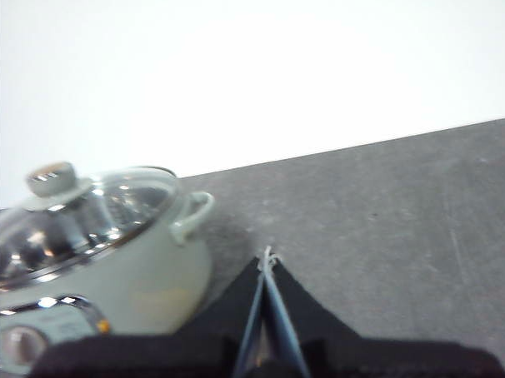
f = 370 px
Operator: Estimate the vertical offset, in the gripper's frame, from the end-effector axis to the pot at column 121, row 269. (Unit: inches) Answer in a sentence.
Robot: For the arm to point straight at the pot at column 121, row 269, its up/down shift in the gripper frame is 4.4 in down.
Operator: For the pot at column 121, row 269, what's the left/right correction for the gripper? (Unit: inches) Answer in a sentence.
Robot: The lateral shift required before the jaws line up with the pot at column 121, row 269 is 5.1 in left.
